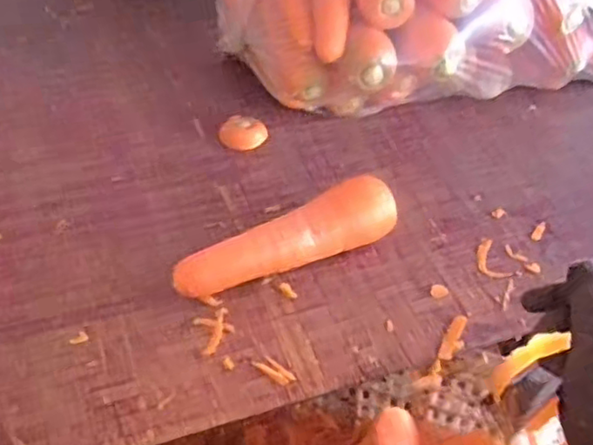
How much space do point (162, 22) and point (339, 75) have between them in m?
0.317

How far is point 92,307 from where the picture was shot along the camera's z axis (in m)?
0.538

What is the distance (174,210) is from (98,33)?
33.1 centimetres

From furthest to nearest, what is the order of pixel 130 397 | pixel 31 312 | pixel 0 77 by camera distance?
pixel 0 77 > pixel 31 312 > pixel 130 397

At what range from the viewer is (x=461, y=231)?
0.613 meters

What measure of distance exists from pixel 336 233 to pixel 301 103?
0.193 m

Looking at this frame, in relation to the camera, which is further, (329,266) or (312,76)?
(312,76)

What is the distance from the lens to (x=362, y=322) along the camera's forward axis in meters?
0.535

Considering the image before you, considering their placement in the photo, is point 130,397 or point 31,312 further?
point 31,312

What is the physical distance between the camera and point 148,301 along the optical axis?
0.544m

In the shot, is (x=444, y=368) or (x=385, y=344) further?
(x=444, y=368)

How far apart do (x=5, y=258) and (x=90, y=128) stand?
186mm

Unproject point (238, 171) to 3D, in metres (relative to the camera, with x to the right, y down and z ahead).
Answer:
(-0.059, -0.053, 0.666)

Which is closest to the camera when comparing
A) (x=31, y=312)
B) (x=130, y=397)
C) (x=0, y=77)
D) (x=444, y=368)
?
(x=130, y=397)

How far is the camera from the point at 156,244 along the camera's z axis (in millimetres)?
592

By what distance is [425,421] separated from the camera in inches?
27.21

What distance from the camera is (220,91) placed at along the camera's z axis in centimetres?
75.1

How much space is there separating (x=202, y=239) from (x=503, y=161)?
1.145ft

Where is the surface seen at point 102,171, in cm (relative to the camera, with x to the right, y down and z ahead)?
(-19.2, -5.0, 65.4)

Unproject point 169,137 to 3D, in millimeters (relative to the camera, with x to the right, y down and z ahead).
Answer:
(-134, -91, 696)

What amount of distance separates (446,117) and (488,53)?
88 millimetres

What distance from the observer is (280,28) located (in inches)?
25.74

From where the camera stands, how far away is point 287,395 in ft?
1.589
